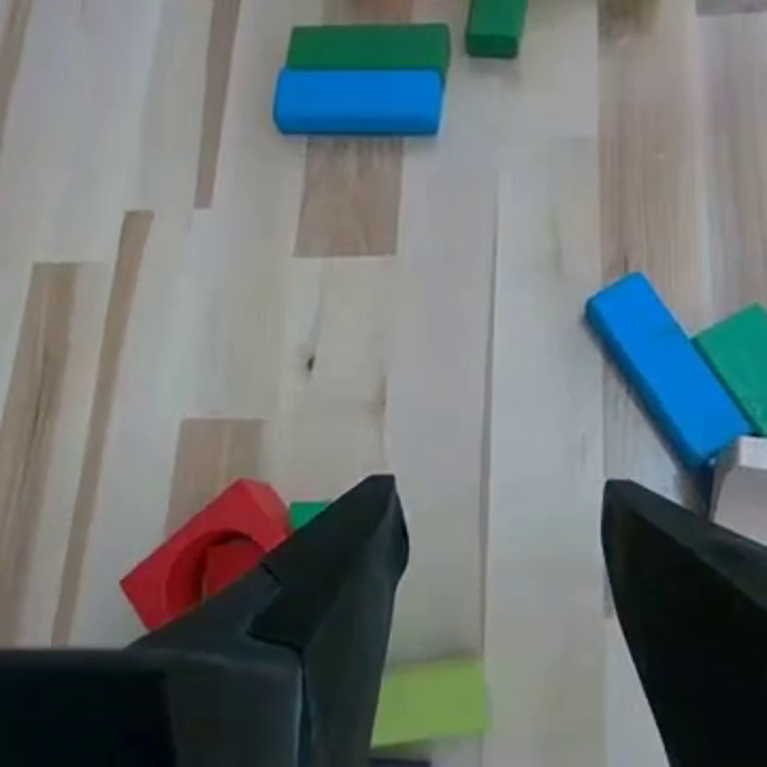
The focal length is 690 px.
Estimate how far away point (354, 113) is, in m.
0.31
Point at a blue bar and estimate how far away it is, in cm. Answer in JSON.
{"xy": [348, 103], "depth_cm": 30.8}
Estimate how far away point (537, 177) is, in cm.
30.1
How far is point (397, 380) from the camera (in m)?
0.29
